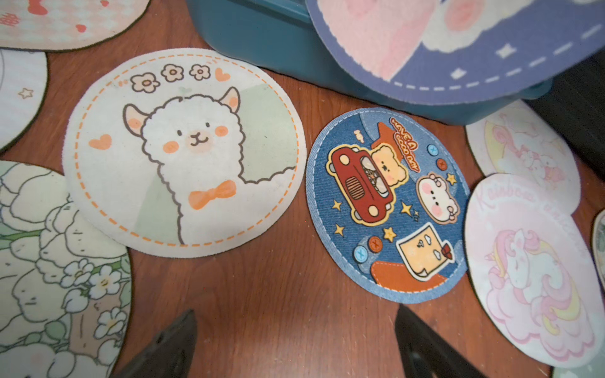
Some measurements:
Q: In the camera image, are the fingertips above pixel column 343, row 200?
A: no
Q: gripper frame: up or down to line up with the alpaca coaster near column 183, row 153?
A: up
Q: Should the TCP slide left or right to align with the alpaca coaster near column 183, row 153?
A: left
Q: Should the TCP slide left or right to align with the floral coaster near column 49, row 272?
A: left
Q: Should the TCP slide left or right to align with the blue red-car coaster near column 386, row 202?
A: right
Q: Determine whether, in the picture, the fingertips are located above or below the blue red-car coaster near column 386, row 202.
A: below
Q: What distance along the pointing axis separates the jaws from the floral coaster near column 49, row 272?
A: 3.2 centimetres
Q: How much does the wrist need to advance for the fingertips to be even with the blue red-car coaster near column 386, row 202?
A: 11.1 centimetres
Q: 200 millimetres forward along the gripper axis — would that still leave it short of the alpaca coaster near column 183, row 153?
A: no
